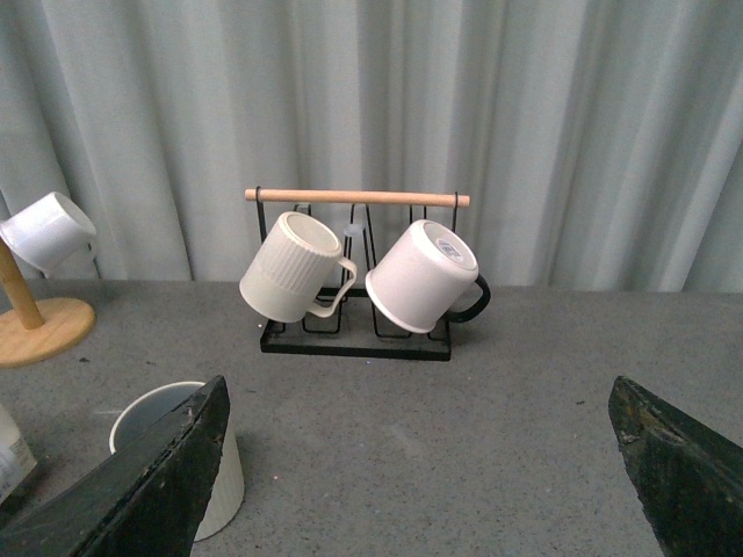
Q: Robot, how far are your fingertips from the white mug at <300, 252>, in centimeters? No need to be exact.
A: 37 cm.
Q: Robot, how far are your fingertips from the cup at <430, 267>, in centimeters? No need to be exact.
A: 35 cm.
